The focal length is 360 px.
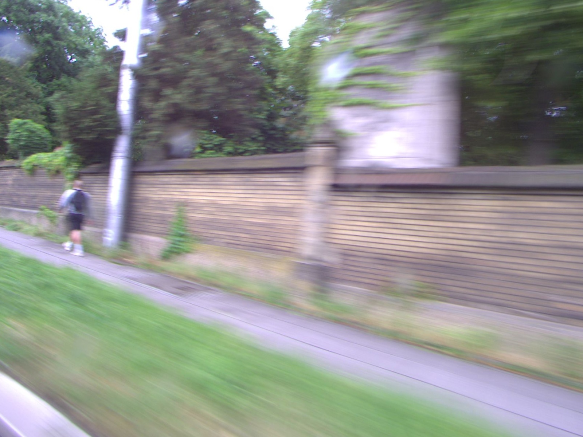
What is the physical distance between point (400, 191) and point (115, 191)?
278 inches

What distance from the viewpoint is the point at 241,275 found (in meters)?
7.03

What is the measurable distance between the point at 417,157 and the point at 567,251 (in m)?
2.35

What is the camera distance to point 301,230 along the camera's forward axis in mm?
6460

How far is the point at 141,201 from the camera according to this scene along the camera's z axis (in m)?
9.14

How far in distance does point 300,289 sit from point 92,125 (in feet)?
21.4

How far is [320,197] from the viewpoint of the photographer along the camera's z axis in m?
6.09

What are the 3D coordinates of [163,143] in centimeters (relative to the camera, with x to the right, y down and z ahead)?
(-340, -191, 955)

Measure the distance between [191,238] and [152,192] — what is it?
184 centimetres

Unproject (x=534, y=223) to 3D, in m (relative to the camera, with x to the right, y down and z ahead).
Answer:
(3.04, 0.06, 4.55)

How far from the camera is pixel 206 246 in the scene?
25.4 ft

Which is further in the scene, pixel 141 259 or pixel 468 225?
pixel 141 259

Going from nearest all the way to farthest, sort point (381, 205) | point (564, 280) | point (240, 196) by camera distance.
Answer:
point (564, 280), point (381, 205), point (240, 196)

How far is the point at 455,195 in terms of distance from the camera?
16.5 feet

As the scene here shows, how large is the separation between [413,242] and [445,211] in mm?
609

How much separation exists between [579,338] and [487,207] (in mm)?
1771

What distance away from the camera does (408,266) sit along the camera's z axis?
5.38 meters

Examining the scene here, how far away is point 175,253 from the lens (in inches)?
323

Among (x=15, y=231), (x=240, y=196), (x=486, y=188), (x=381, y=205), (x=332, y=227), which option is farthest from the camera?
(x=15, y=231)

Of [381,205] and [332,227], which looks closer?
[381,205]

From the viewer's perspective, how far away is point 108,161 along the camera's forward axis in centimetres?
1010

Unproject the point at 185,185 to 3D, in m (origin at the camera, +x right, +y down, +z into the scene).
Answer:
(-2.46, -0.74, 8.32)
